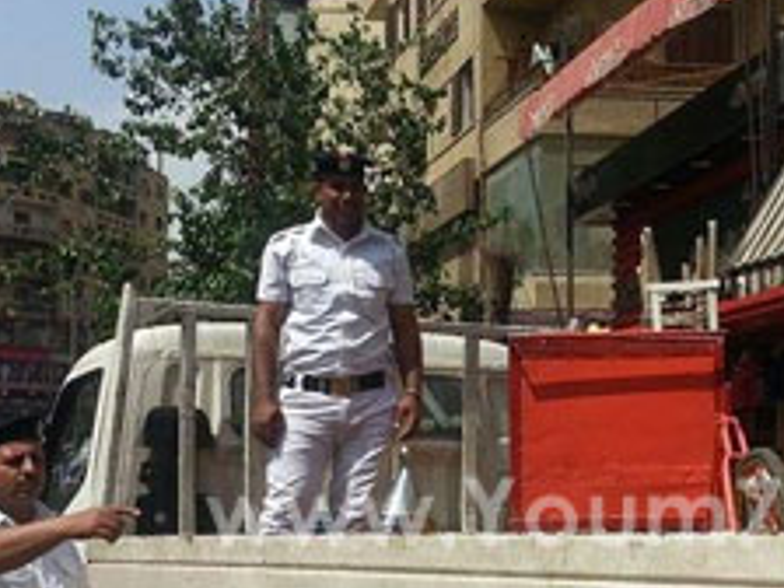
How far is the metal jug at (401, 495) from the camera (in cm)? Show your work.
Edges: (408, 448), (394, 533)
Physical size ≈ 32.5 cm
Size in the image = √((408 - 394)² + (533 - 448)²) = 86 px
Focal length ≈ 1630 px
Distance from the camera = focal length × physical size / size in the image = 1630 × 32.5 / 86 = 616.0 cm
